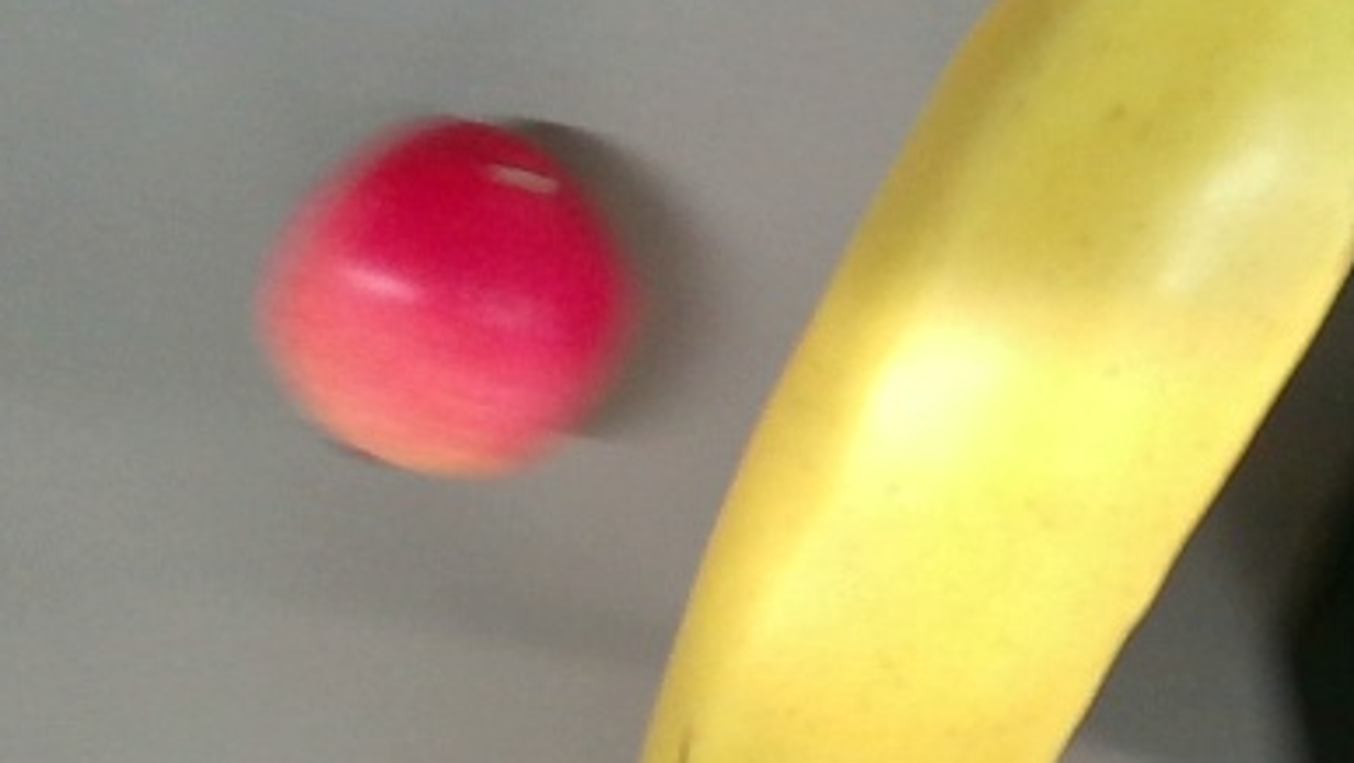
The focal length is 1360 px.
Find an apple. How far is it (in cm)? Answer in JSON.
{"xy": [446, 302], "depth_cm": 28.4}
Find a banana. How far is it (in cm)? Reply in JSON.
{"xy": [1096, 257], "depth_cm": 9.7}
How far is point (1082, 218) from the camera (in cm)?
9.7
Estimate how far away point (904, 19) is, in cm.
31.6
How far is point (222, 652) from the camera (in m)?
0.400
